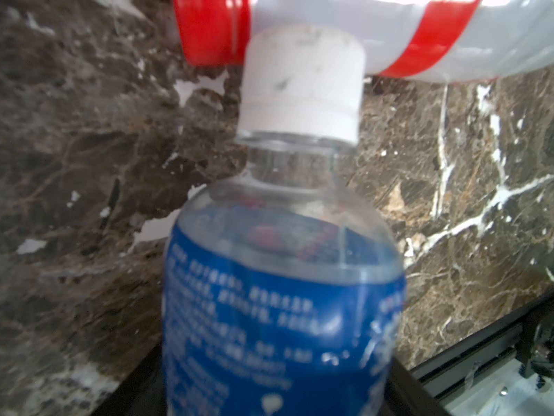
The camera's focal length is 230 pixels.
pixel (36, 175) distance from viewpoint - 7 centimeters
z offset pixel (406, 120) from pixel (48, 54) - 6 centimeters
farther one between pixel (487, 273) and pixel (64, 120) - pixel (487, 273)
